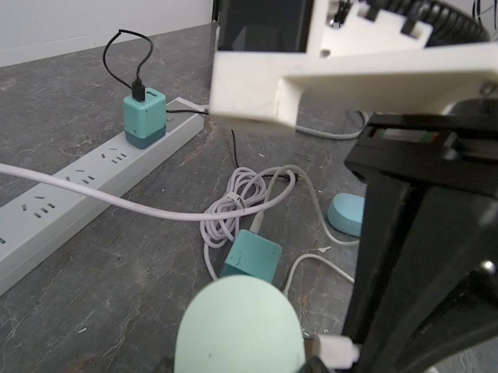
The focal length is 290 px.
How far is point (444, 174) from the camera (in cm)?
11.0
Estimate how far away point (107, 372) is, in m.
0.200
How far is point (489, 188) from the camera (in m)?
0.097
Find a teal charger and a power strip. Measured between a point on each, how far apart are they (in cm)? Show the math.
Teal charger: at (143, 113), depth ~ 28.6 cm
Power strip: at (30, 227), depth ~ 23.0 cm
Difference across the image ~ 12.2 cm
Depth difference = 28.6 - 23.0 = 5.6 cm
Distance = sqrt(difference across the image**2 + depth difference**2) = sqrt(12.2**2 + 5.6**2) = 13.4 cm
